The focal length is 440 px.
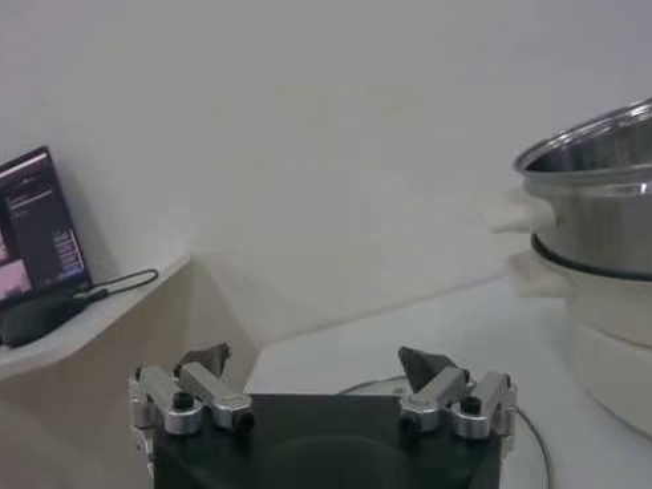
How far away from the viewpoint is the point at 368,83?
2.287 feet

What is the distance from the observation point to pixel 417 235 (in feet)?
2.442

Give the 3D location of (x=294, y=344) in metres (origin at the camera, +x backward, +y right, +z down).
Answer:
(-0.776, -0.058, 0.178)

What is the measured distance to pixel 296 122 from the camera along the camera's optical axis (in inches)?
28.43

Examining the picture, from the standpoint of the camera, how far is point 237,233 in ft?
2.543

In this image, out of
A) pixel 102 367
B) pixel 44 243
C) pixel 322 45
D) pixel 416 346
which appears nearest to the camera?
pixel 416 346

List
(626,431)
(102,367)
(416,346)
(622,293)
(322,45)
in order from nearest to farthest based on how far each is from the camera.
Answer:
(622,293), (626,431), (416,346), (322,45), (102,367)

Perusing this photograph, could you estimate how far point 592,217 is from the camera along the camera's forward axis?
30.6 cm

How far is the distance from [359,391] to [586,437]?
0.250 m

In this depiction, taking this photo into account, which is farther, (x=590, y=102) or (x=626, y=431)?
(x=590, y=102)

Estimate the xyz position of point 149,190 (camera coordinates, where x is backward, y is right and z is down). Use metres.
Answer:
(-0.775, -0.321, -0.097)

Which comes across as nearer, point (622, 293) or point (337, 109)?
point (622, 293)

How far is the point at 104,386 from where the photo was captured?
874 millimetres

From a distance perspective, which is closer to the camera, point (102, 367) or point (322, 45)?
point (322, 45)

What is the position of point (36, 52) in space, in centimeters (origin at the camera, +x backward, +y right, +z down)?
(-74.1, -51.3, -34.0)

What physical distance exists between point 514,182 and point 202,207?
1.711ft

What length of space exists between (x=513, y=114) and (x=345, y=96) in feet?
0.841

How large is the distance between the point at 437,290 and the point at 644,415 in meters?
0.427

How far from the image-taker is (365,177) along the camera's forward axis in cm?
73.1

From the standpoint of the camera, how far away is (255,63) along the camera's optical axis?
2.322 feet

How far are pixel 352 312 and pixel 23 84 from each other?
0.724 metres

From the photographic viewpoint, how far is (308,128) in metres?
0.722

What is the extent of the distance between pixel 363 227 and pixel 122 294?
392mm
